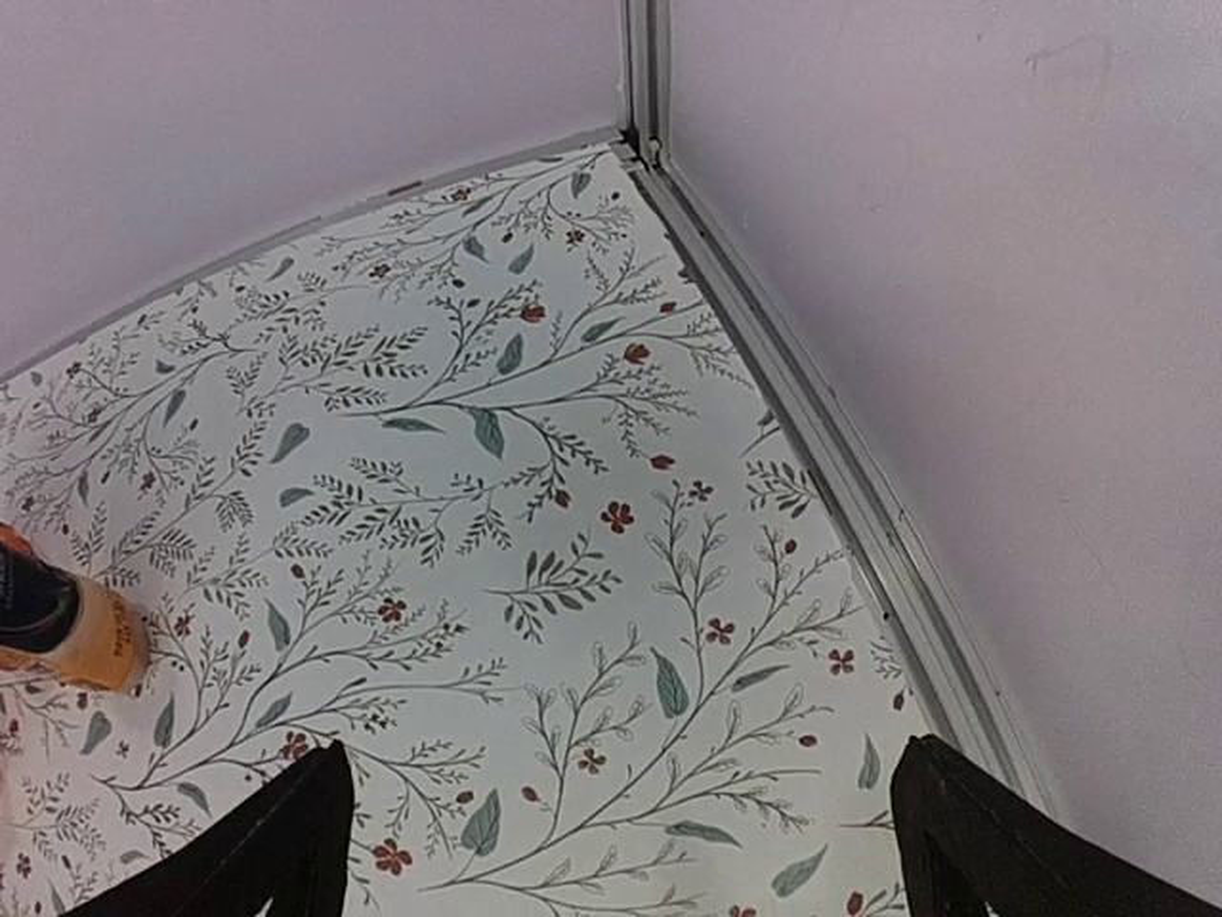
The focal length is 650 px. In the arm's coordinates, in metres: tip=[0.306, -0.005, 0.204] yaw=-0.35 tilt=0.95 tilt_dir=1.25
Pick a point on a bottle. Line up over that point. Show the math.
Bottle: at (69, 625)
Going straight down, the gripper lands at: (643, 787)
Offset right in the image ≈ -0.285 m
Offset up in the image ≈ 0.048 m
Image right, in the arm's axes = (cos(yaw), sin(yaw)) = (cos(-0.35), sin(-0.35)) = (0.939, -0.343)
Image up, in the arm's axes = (-sin(yaw), cos(yaw)) = (0.343, 0.939)
Move = offset right × image right + offset up × image up = -0.285 × (0.939, -0.343) + 0.048 × (0.343, 0.939) = (-0.251, 0.143) m
New position = tip + move = (0.306, -0.005) + (-0.251, 0.143) = (0.055, 0.138) m
Distance to move = √((-0.251)² + 0.143²) = 0.289 m
Already lined up (within 0.02 m)? 0.289 ≥ 0.02, so no
